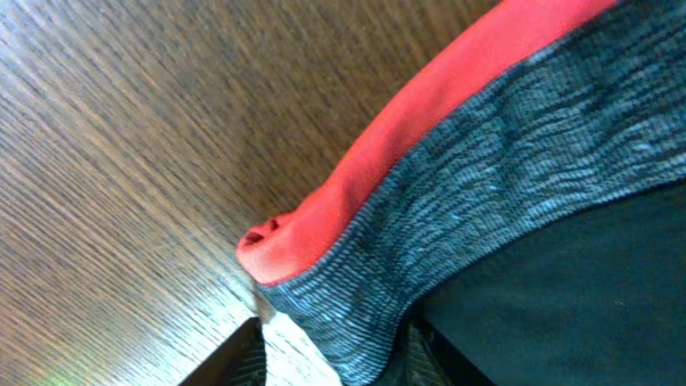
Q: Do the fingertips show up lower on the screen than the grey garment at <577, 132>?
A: Yes.
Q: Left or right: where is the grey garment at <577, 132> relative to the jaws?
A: Easy: right.
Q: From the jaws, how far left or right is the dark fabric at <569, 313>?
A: 6.0 cm to the right or so.
